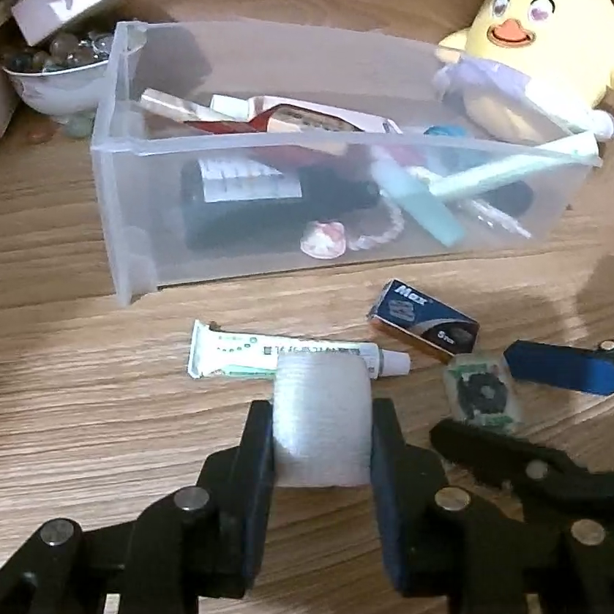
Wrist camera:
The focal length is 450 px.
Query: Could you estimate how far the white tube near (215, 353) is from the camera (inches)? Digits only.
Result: 6.5
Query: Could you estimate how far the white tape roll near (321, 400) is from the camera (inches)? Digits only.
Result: 4.4
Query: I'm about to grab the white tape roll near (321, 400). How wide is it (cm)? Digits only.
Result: 2.5
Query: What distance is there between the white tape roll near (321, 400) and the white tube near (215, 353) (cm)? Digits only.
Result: 6.7
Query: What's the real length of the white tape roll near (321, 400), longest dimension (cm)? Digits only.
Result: 3.6
